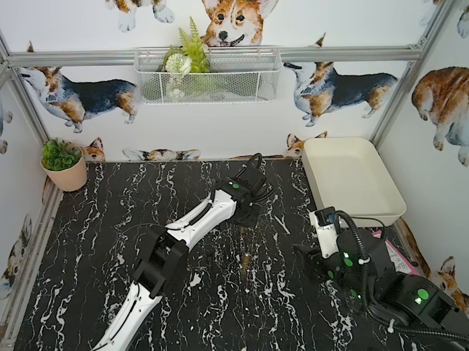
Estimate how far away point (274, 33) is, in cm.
92.1
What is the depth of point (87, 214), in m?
1.09
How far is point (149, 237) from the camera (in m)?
0.64
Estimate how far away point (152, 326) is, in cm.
85.7
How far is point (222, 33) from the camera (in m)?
0.91
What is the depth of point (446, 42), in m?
0.89
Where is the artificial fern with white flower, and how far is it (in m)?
(190, 56), 0.834 m
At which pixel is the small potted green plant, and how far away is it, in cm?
(64, 163), 105.2 cm
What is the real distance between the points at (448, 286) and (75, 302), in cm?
102.5
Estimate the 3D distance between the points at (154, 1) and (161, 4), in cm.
1.9
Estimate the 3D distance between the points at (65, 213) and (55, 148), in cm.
22.0
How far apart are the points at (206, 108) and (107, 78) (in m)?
0.33
